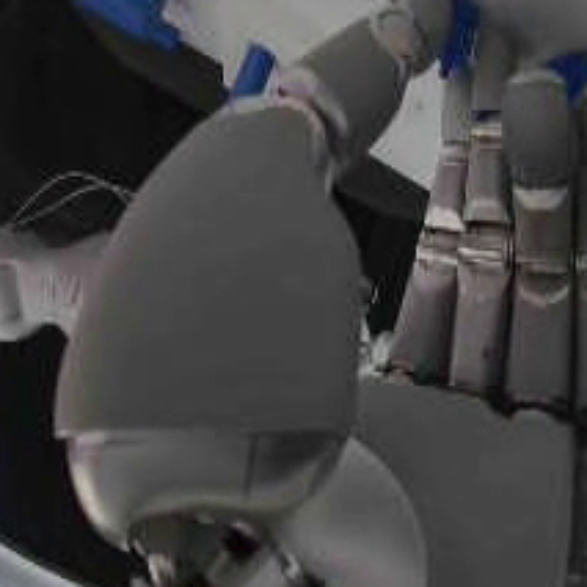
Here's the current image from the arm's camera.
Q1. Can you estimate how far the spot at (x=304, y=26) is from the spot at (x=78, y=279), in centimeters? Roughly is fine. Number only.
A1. 34

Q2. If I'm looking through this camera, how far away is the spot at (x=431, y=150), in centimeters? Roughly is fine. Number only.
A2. 23

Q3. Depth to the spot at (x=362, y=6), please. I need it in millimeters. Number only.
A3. 117

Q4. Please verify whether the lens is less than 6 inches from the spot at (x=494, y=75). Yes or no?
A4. yes

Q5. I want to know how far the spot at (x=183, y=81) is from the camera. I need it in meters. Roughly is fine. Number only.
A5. 0.46

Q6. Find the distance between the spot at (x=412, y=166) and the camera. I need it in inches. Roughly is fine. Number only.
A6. 11

